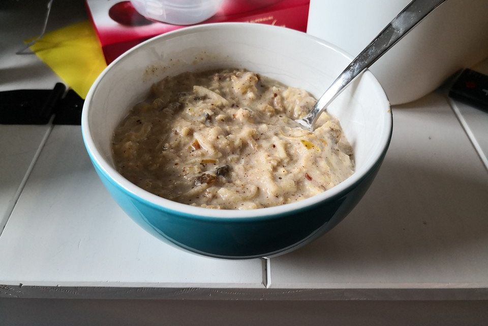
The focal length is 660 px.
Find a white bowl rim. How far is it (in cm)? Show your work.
Position in the image: (231, 213)
Opposite edges: (84, 139), (389, 139)
Apparent span = 389 - 84 = 305 px
True span: about 14.2 cm
Depth = focal length * true span / apparent span = 660 * 14.2 / 305 = 30.7 cm
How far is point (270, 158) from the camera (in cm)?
36.0
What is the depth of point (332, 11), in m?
0.423
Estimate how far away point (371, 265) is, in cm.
36.0
